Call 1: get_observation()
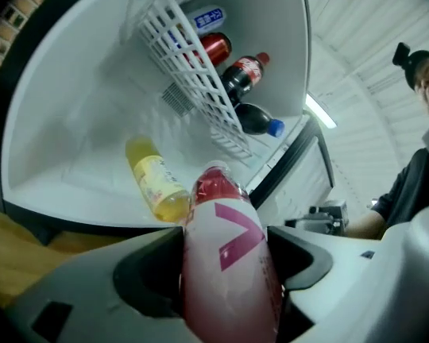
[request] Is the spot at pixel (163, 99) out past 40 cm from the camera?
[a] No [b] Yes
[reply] [a]
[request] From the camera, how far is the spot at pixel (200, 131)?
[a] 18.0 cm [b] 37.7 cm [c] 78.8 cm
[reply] [b]
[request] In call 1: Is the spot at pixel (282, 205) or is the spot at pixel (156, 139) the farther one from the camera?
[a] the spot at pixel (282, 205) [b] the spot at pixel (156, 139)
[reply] [a]
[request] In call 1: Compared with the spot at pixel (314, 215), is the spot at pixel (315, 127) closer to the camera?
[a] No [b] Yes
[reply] [a]
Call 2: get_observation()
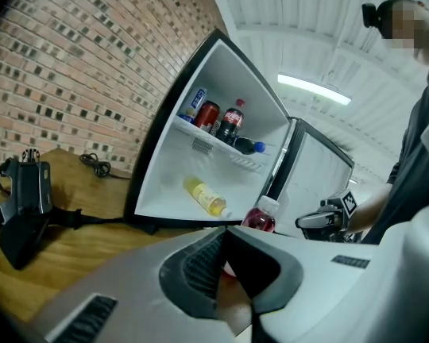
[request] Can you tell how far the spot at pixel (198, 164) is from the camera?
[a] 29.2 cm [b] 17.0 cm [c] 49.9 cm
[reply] [c]
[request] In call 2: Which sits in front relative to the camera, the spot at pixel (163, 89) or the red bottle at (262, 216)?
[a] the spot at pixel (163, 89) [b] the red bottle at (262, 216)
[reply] [b]
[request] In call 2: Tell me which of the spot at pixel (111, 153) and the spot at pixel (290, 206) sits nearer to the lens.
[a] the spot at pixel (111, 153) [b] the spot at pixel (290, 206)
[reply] [b]
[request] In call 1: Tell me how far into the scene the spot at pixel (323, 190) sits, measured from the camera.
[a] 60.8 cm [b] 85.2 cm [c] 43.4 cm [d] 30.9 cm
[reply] [c]
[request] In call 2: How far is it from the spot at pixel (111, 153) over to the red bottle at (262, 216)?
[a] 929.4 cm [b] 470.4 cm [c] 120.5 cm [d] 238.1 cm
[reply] [c]
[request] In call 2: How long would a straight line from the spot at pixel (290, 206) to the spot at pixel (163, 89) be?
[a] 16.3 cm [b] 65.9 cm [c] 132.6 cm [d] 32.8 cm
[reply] [c]
